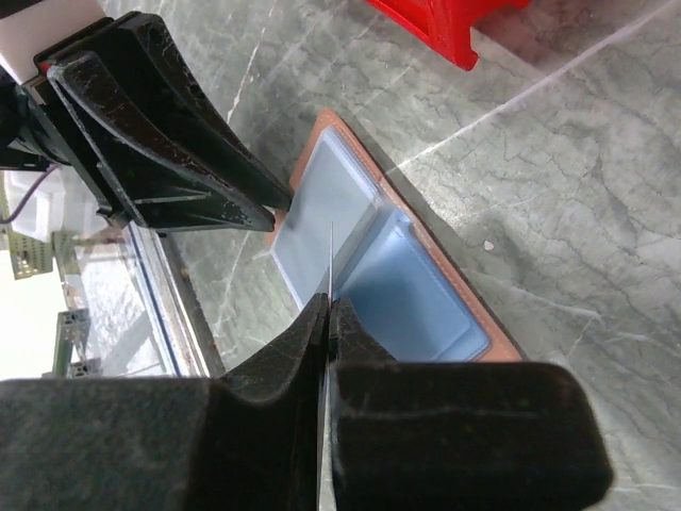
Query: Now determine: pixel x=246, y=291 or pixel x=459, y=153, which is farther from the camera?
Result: pixel x=246, y=291
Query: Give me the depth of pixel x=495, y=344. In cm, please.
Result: 16.1
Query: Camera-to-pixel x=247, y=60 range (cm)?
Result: 29.3
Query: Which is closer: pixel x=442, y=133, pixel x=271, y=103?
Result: pixel x=442, y=133
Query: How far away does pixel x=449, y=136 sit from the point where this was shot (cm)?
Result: 17.9
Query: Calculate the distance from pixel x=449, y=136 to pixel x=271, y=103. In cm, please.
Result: 14.3
